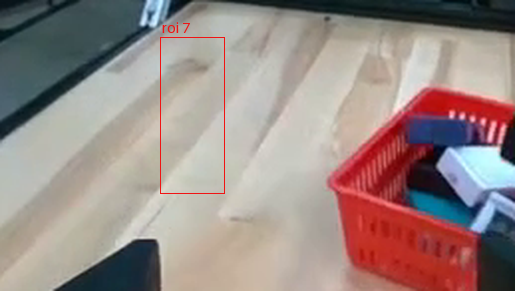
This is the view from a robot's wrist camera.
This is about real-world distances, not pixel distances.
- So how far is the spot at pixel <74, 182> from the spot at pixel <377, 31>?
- 40.3 centimeters.
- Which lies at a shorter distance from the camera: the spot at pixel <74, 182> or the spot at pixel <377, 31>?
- The spot at pixel <74, 182>.
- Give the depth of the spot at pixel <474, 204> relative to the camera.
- 36.3 centimeters.
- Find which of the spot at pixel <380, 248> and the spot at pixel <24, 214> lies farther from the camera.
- The spot at pixel <24, 214>.
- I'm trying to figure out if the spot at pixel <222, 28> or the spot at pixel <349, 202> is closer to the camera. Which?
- The spot at pixel <349, 202>.
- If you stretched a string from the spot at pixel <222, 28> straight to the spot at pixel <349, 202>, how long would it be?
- 42.4 centimeters.
